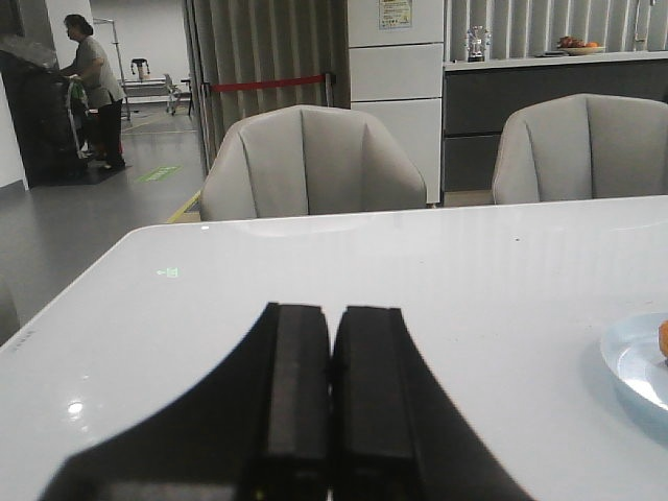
Given 38 inches, is the spot at x=151, y=361 nearer the camera than that?
yep

Find the distance between the spot at x=457, y=296 and the camera. Use inches. Number only.
22.9

Report the depth value at the spot at x=524, y=188. Use inches. Number only.
40.7

Find the depth of the spot at x=260, y=418. Use inches. Number only.
3.0

Depth-wise, which is further back, the spot at x=346, y=276 or the spot at x=573, y=411?
spot at x=346, y=276

What's the 3D distance the spot at x=457, y=296 to the spot at x=573, y=411? Use inches. Number only.
8.1

Distance between the spot at x=346, y=276 and the spot at x=151, y=361 please
Use inches. Number only.
10.1

Please determine how far apart the spot at x=260, y=418 and the spot at x=524, y=188 are. Use inches. Number only.
41.0

